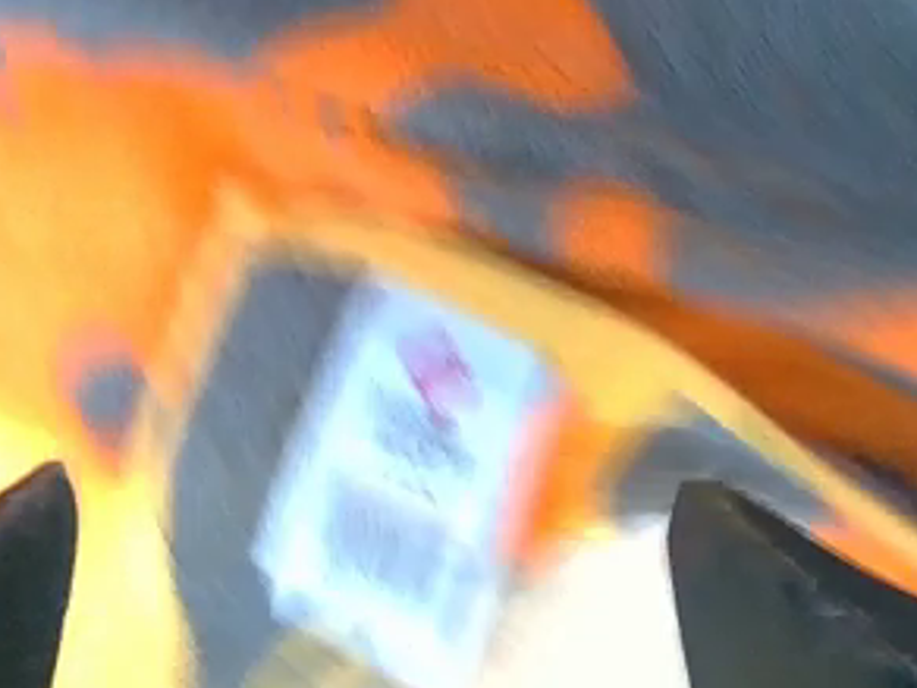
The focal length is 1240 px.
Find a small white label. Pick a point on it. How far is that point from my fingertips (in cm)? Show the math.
Where the fingertips would meet: at (383, 497), depth ≈ 14.9 cm
Small white label: at (390, 497), depth ≈ 18.9 cm
Ahead = object depth - fingertip depth = 18.9 - 14.9 = 4.0 cm
Right of the fingertips ≈ 0.0 cm
Down from the fingertips ≈ 0.5 cm
Total distance = √(ahead² + right² + down²) = √(4.0² + 0.0² + 0.5²) = 4.0 cm
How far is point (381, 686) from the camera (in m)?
0.23
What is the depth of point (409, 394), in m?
0.18
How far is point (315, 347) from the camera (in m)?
0.18
